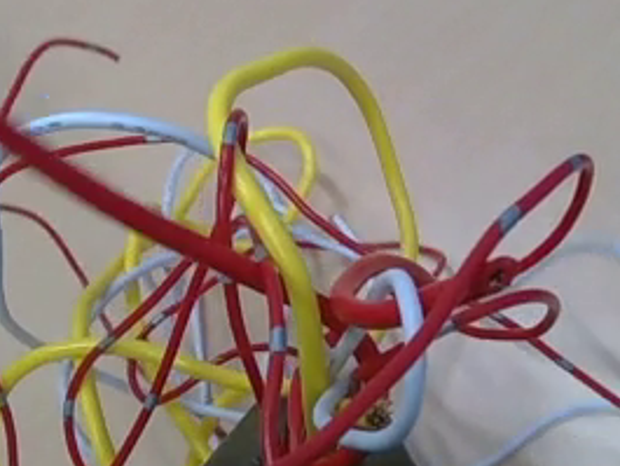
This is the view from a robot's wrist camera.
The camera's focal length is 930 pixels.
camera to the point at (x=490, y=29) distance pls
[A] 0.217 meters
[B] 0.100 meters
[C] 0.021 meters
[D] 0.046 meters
A
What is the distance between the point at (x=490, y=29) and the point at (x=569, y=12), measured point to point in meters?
0.018 meters
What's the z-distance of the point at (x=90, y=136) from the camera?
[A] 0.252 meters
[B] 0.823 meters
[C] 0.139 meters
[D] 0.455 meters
A
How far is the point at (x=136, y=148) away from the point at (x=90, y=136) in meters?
0.016 meters
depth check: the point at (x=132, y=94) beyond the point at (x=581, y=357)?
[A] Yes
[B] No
A
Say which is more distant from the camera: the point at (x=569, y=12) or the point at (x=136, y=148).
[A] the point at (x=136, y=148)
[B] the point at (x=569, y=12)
A
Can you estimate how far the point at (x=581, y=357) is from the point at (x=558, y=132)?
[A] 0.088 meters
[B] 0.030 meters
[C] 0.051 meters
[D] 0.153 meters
C
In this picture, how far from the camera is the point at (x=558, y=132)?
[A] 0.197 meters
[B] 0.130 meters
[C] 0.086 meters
A
